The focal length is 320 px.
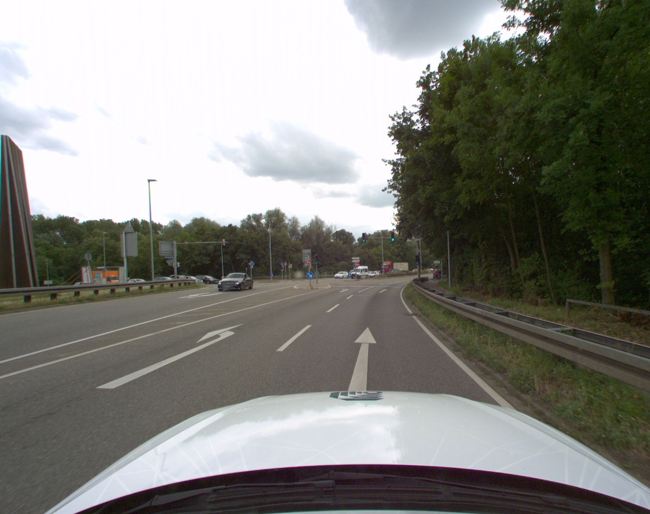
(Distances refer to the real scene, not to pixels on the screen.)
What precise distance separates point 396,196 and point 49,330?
1458 centimetres

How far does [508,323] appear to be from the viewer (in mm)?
5256

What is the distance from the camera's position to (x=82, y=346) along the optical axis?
22.1 feet

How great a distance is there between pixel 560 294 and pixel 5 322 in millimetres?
18202

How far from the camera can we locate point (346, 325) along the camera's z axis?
28.9 feet

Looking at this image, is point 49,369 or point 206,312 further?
point 206,312

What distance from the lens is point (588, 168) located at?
689 centimetres

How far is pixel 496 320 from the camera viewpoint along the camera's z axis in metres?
5.65

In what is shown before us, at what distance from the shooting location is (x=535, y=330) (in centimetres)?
444

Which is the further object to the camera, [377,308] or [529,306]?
[377,308]

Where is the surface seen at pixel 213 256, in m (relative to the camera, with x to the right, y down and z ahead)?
(-26.55, 0.05, 80.71)

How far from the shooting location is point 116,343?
22.9 ft

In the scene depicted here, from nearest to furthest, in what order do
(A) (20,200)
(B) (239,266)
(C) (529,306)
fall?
(C) (529,306), (A) (20,200), (B) (239,266)

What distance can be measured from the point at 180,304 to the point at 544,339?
616 inches

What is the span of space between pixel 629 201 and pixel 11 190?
1584 inches

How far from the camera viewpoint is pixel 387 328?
8416 mm

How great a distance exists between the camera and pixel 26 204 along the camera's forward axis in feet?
98.4

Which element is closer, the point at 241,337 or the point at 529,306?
the point at 241,337

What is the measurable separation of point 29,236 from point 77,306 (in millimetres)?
20101

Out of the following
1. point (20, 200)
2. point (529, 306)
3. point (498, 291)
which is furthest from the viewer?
point (20, 200)

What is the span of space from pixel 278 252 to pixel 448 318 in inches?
2798

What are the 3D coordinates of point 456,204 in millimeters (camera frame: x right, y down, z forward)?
(5399, -2099, 12746)

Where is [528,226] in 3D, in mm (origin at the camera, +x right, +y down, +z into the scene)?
(9547, -1387, 14254)
